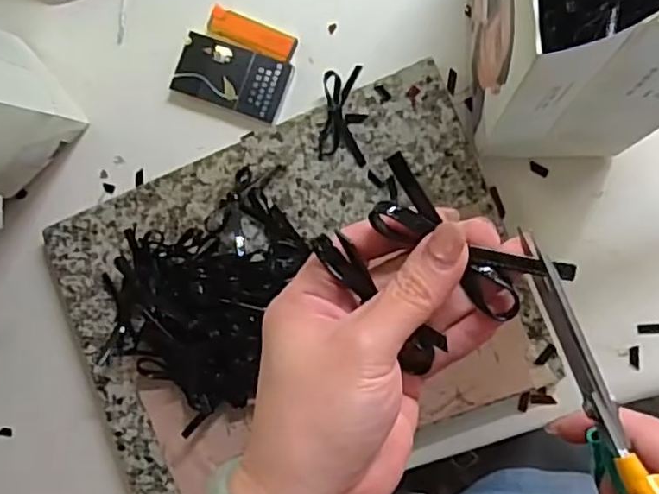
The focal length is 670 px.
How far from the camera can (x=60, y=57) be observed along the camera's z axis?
60.6 centimetres

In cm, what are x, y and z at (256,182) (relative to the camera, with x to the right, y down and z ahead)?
(-6.1, -5.4, 55.8)

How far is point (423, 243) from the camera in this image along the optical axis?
0.261 metres

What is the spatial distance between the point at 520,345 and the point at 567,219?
11.2cm

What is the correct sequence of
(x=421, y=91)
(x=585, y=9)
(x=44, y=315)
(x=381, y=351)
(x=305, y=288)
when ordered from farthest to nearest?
(x=44, y=315) > (x=421, y=91) > (x=585, y=9) > (x=305, y=288) > (x=381, y=351)

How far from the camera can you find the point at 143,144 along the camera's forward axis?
1.990 feet

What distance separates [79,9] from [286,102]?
0.698 ft

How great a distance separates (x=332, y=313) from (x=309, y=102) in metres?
0.349

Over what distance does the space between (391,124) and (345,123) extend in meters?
0.038

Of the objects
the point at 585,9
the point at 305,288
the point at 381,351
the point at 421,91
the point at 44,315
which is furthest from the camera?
the point at 44,315

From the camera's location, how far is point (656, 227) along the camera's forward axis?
53.6 cm

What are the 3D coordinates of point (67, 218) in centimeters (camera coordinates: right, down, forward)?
(-23.3, -2.6, 59.2)

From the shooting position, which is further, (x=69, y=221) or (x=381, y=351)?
(x=69, y=221)

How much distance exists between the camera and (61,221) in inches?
23.34

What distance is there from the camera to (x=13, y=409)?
0.632 m

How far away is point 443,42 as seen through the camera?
55.9cm

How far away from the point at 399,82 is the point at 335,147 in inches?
2.94

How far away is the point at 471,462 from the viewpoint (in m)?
0.589

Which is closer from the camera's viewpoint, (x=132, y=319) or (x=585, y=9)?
(x=585, y=9)

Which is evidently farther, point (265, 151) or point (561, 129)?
point (265, 151)

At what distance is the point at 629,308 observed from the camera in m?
0.539

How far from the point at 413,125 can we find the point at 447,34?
3.42 inches

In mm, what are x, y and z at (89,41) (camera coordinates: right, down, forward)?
(-220, -189, 607)
